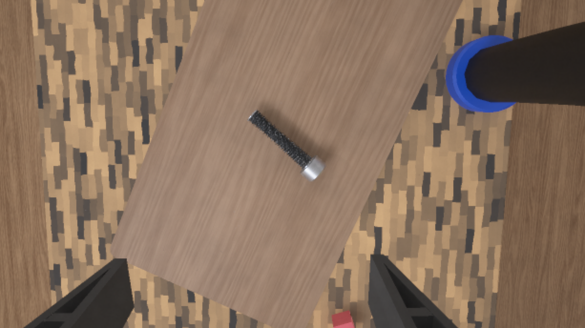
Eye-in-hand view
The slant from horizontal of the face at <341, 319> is 89 deg.
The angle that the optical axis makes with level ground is 80 deg.
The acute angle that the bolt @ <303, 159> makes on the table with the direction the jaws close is 43 deg.
